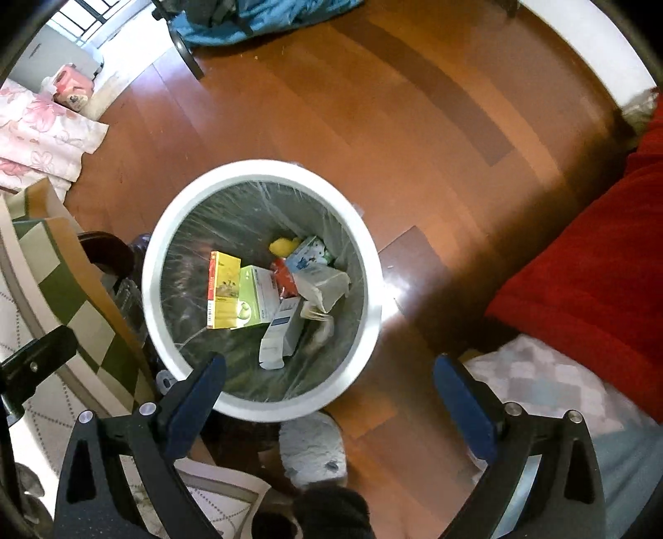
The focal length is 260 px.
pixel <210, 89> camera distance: 49 centimetres.
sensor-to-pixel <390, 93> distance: 46 centimetres.
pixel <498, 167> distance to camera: 45 centimetres.
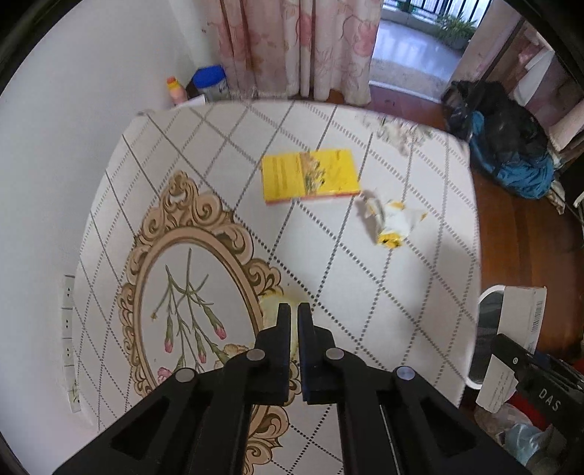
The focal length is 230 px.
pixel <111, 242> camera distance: 23 centimetres.
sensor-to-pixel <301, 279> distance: 22 centimetres.
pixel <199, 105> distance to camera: 28 centimetres.
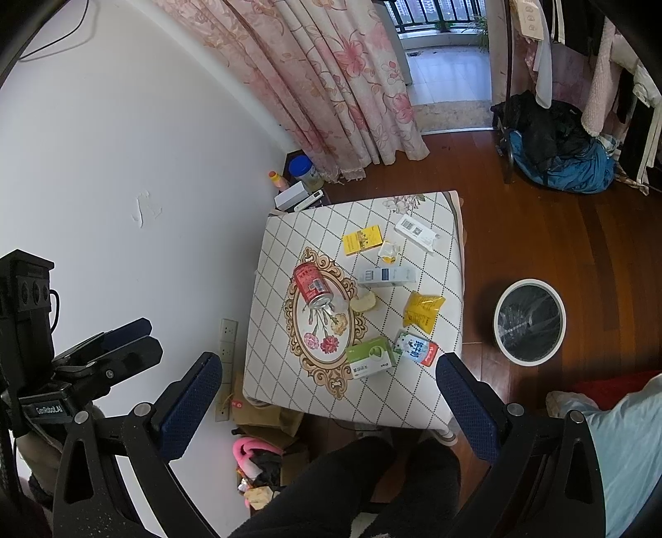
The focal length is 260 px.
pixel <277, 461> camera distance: 83 centimetres.
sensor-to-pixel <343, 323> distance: 61 centimetres.
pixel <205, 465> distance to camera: 73 centimetres.
